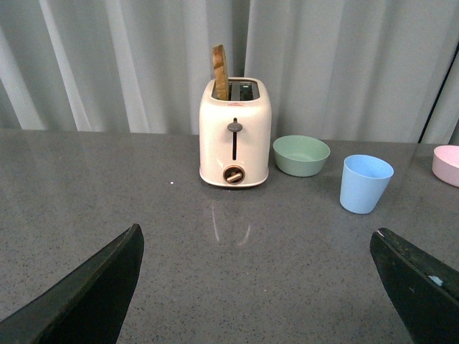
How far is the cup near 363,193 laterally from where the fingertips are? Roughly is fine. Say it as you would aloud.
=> right by twenty-one centimetres
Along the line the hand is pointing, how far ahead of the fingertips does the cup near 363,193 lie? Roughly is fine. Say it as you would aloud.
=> thirty-two centimetres
